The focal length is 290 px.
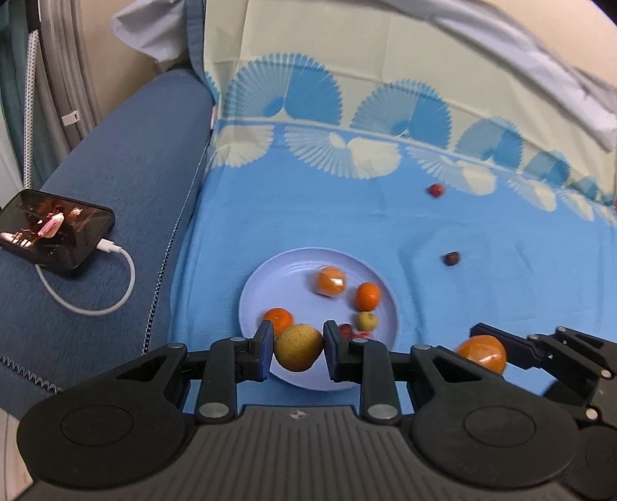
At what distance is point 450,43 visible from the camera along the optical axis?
0.465 metres

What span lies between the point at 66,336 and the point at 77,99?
83.2 cm

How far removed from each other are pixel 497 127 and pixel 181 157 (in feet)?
2.578

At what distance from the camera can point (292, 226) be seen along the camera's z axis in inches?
18.01

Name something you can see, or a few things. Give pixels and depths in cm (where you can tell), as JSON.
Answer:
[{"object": "small yellowish fruit", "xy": [366, 320], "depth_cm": 33.9}, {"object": "yellow-brown round fruit", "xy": [297, 346], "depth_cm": 12.6}, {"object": "white cable", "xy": [114, 308]}, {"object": "lilac plate", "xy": [266, 284], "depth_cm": 36.9}, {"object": "phone", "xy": [54, 234], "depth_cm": 18.5}, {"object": "blue fan-patterned cloth", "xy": [463, 231], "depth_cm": 49.2}]

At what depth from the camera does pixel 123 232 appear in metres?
0.247

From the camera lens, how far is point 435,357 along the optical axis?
8.7 cm

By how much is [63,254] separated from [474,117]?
85.8 cm

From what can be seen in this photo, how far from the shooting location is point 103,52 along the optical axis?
0.552 metres

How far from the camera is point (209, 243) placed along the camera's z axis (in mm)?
405

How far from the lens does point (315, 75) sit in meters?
0.528

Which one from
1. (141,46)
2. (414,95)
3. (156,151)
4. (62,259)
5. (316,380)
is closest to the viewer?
(62,259)

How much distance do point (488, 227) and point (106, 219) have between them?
0.643 meters

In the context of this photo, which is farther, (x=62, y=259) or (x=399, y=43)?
(x=399, y=43)

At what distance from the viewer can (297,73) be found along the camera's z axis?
521 mm

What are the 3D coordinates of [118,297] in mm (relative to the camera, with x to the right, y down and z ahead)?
(-159, 35, 213)

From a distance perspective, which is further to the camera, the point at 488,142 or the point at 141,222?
the point at 488,142

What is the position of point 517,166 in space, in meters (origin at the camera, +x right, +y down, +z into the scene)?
(0.678, -0.286, 0.674)
